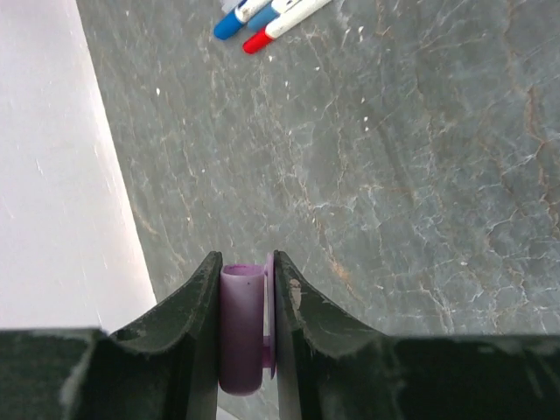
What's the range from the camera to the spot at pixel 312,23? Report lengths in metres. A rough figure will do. 0.28 m
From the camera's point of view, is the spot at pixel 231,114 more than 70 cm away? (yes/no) No
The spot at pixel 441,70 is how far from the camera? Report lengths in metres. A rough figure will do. 0.24 m
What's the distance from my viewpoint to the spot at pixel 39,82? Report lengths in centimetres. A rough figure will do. 49 cm
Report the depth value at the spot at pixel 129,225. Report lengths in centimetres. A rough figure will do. 59 cm
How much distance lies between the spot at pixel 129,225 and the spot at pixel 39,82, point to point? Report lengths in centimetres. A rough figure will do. 24 cm
